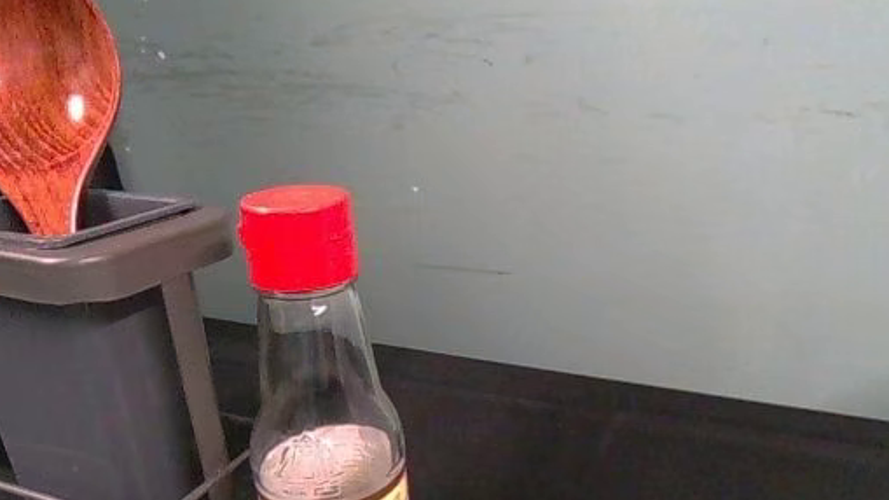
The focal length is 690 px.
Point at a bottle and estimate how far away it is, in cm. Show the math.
Pixel: (329, 441)
Edge pixels: (256, 422), (393, 410)
Size in pixels = √((393 − 256)² + (422 − 410)²) = 138 px
Actual size ≈ 4.1 cm
Distance = focal length × actual size / size in pixels = 690 × 4.1 / 138 = 20.5 cm
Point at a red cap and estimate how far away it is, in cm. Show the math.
Pixel: (297, 228)
Edge pixels: (243, 245), (352, 231)
Size in pixels = √((352 − 243)² + (245 − 231)²) = 110 px
Actual size ≈ 3.0 cm
Distance = focal length × actual size / size in pixels = 690 × 3.0 / 110 = 18.8 cm
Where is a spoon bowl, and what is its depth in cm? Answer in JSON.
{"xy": [30, 69], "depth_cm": 21.7}
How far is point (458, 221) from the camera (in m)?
0.765
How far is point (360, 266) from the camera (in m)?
0.830
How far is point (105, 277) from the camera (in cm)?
17.1
